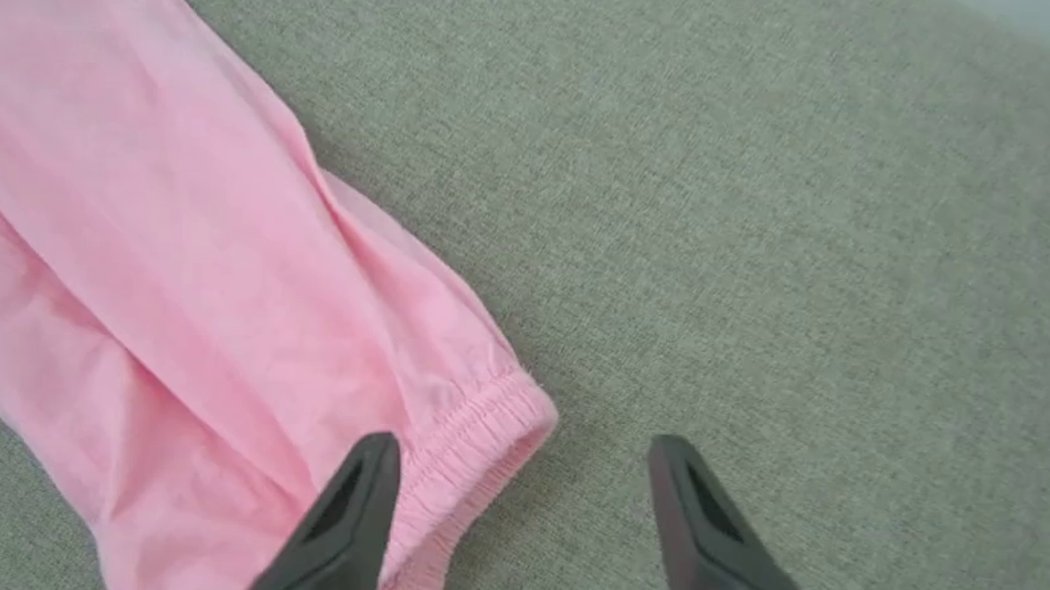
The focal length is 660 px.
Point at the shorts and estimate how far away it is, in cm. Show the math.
Location: (118, 265)
Opposite edges: (8, 424), (303, 133)
Size in the image = √((303 − 8)² + (424 − 133)²) = 414 px
Real size ≈ 13.3 cm
Distance = focal length × real size ÷ size in the image = 660 × 13.3 ÷ 414 = 21.2 cm
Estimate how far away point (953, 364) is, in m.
0.230
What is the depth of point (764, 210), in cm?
24.2
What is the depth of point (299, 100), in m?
0.247
